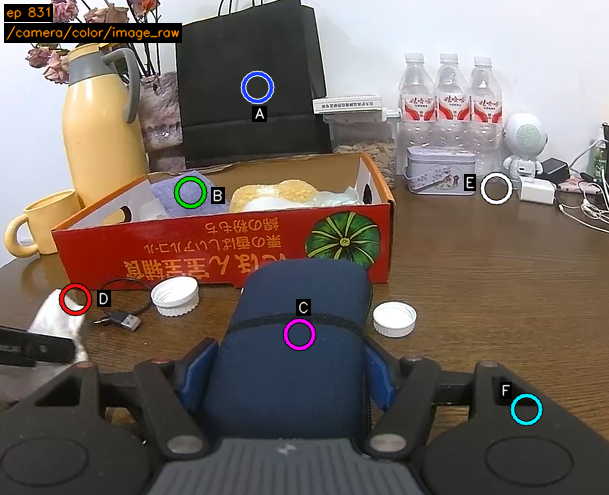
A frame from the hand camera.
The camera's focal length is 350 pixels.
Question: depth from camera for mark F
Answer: Approximately 5.8cm

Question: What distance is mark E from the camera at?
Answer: Approximately 51.6cm

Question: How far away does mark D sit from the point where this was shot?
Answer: Approximately 30.0cm

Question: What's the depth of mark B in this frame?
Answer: Approximately 38.7cm

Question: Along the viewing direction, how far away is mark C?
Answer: Approximately 12.7cm

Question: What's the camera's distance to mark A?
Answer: Approximately 52.5cm

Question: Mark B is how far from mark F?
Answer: Approximately 38.9cm

